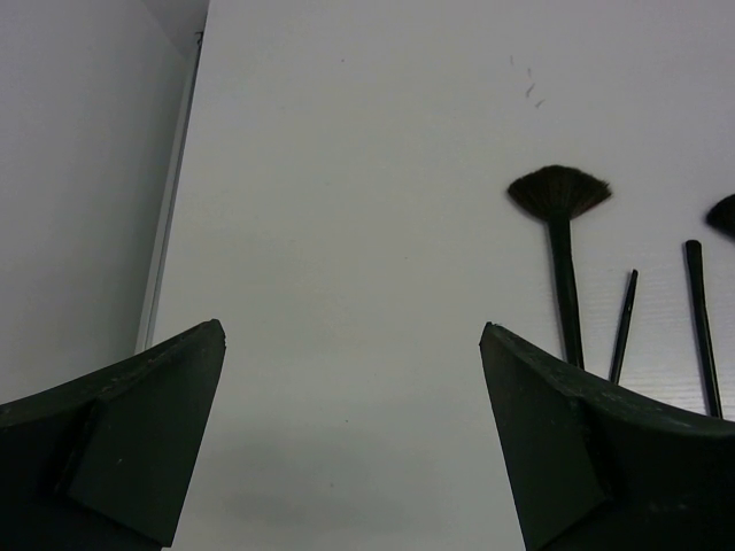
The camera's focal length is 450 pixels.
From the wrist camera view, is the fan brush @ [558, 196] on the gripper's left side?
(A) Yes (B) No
B
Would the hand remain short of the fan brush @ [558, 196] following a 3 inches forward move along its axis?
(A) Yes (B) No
A
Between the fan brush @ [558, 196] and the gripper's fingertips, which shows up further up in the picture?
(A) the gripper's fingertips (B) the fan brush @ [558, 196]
B
